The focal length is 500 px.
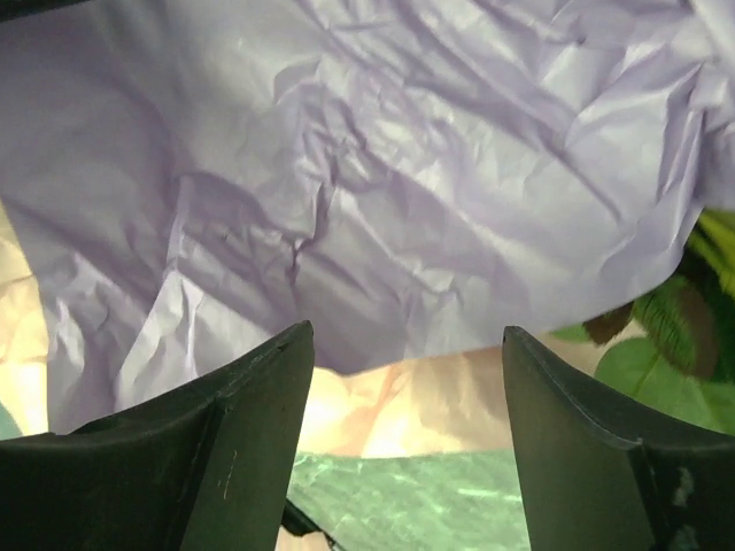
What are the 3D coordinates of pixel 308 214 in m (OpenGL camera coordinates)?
(-0.022, 0.023, -0.192)

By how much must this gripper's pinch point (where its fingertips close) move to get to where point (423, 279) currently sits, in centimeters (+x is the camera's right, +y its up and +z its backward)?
(0.9, 1.7, -2.9)

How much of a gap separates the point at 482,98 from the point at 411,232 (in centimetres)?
5.2

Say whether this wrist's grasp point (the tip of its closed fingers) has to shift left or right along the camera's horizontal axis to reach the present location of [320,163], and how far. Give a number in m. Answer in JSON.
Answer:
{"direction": "left", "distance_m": 0.029}

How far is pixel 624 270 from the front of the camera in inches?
5.81

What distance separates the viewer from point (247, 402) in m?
0.097

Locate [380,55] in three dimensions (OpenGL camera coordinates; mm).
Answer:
(5, 79, -179)

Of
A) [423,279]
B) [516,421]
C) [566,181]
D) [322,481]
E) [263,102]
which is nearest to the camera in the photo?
[516,421]

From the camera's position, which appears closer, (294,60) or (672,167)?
(672,167)

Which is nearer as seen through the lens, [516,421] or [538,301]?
[516,421]

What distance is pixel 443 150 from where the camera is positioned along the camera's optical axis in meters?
0.172

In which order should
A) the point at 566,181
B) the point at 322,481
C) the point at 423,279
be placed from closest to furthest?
1. the point at 566,181
2. the point at 423,279
3. the point at 322,481

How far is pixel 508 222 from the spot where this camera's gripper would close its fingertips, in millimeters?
54

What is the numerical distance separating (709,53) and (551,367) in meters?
0.096

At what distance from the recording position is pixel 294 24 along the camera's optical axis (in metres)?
0.196

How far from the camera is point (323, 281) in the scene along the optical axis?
18.7cm

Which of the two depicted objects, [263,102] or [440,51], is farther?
[263,102]

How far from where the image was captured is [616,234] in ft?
0.487

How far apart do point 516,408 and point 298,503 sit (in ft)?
1.047

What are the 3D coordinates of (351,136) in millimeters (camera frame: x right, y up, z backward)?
(-5, 53, -190)

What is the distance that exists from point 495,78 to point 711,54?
0.062 metres

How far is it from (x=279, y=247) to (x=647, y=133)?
131mm

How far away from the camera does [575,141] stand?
0.148 metres

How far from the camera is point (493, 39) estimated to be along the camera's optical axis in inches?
6.15

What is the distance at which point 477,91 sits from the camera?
0.538 ft

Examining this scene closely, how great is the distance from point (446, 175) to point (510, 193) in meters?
0.024

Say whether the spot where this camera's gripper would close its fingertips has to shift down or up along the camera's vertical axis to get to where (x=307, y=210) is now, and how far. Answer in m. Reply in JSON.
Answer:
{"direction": "up", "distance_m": 0.043}
